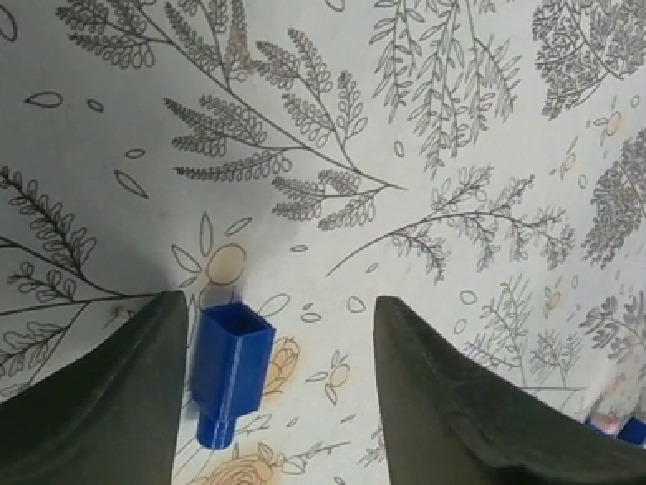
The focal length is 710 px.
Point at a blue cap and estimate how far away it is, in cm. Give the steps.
Location: (234, 331)
Opposite edges: (211, 447), (243, 304)
Apparent size = sqrt((243 - 211)^2 + (447 - 304)^2) = 147 px
True size ≈ 3.4 cm
Distance from the camera = focal length * true size / apparent size = 710 * 3.4 / 147 = 16.4 cm
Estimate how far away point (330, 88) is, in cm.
15.6
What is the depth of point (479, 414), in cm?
8.5
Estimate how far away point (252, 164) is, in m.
0.150
